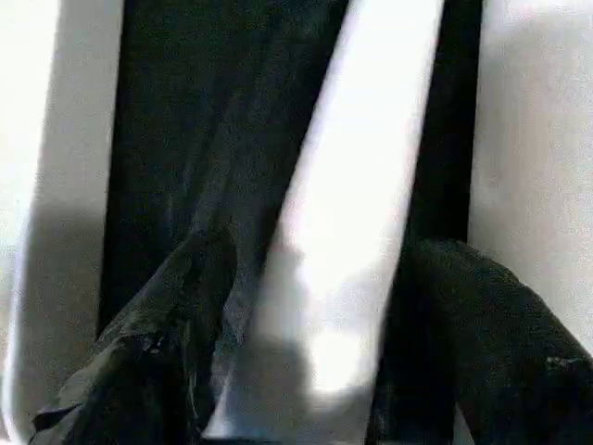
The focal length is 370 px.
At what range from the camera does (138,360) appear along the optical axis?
0.058 metres

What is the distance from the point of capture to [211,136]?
145 millimetres

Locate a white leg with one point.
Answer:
[357, 222]

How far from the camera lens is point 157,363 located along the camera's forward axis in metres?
0.060

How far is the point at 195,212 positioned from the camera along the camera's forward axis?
0.450ft

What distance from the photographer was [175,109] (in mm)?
148

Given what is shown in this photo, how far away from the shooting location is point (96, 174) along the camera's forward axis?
0.133m

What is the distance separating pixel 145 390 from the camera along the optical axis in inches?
2.32

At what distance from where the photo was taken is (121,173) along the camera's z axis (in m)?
0.141
